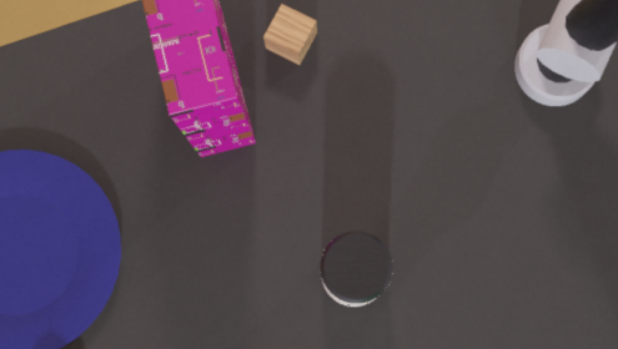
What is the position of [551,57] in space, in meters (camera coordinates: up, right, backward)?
(0.121, 0.251, -0.967)

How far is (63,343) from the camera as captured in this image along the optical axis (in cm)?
105.0

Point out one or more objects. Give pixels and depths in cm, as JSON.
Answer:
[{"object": "can", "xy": [356, 268], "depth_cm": 96.0}, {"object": "box", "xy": [192, 47], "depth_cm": 89.1}, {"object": "cube", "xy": [290, 34], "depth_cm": 107.0}, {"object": "plate", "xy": [14, 256], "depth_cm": 107.8}]

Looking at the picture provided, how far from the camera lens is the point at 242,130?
1.02 meters

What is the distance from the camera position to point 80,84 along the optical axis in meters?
1.11

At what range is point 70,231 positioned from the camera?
108.1cm

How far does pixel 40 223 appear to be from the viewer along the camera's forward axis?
1.08 m

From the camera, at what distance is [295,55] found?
107.8 cm

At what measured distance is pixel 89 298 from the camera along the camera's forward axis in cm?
106.0

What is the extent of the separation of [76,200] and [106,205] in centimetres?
3.6

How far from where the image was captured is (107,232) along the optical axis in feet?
3.51

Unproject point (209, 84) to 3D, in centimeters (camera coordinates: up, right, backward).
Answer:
(8.4, -9.3, -88.5)
